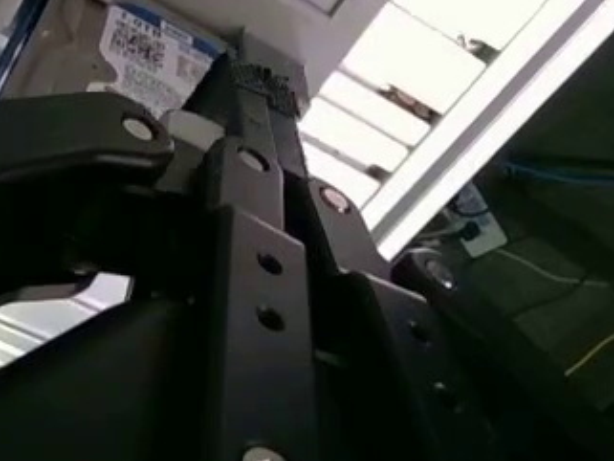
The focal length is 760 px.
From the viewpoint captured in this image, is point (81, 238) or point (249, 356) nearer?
point (249, 356)

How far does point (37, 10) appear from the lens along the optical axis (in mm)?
256

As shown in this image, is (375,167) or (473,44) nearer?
(473,44)

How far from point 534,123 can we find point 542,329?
0.54 m

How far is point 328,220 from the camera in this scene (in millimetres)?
121

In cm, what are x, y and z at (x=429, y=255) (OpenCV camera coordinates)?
(1.9, 0.4, 12.6)

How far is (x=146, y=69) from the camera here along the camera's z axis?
26.6 centimetres

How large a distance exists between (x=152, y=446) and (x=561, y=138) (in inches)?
54.59

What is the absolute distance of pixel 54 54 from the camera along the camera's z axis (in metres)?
0.24

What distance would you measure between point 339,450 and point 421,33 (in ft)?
0.97

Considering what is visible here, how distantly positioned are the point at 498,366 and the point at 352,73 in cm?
26.8

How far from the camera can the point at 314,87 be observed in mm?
355

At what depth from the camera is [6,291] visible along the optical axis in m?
0.10

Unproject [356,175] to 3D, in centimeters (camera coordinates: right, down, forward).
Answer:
(2.5, -2.9, 39.9)

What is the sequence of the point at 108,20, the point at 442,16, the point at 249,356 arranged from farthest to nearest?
the point at 442,16 → the point at 108,20 → the point at 249,356

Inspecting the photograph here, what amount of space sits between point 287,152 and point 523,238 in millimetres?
1449

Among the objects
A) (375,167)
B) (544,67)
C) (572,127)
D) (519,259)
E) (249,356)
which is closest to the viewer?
(249,356)

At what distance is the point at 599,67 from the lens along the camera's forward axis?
4.230 ft

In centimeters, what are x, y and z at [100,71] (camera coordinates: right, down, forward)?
(-6.9, -5.3, 24.5)

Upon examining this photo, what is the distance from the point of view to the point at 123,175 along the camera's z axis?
0.337 feet

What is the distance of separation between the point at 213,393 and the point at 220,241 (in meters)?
0.03

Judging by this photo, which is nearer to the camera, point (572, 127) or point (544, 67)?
point (544, 67)

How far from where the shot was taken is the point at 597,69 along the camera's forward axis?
1.29 m
